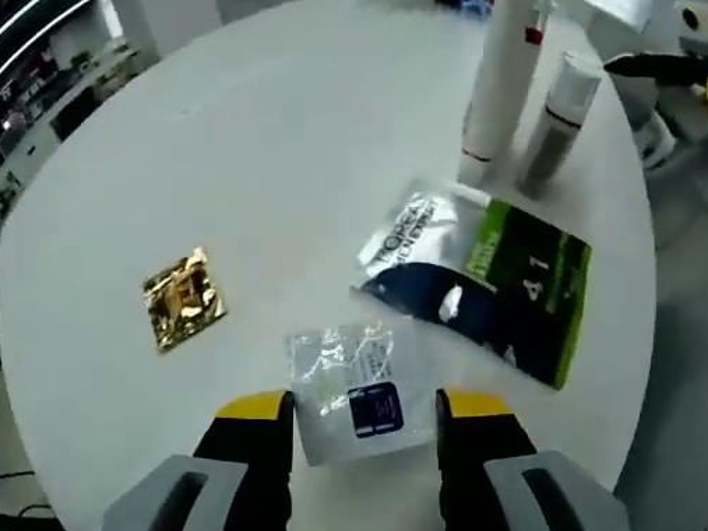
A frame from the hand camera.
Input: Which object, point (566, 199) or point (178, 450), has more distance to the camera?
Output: point (566, 199)
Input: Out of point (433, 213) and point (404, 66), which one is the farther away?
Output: point (404, 66)
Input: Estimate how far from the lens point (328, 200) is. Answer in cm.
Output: 22.3
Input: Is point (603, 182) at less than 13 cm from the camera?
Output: no
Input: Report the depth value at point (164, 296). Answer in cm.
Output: 19.3
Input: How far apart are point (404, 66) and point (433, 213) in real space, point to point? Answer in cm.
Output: 28.1
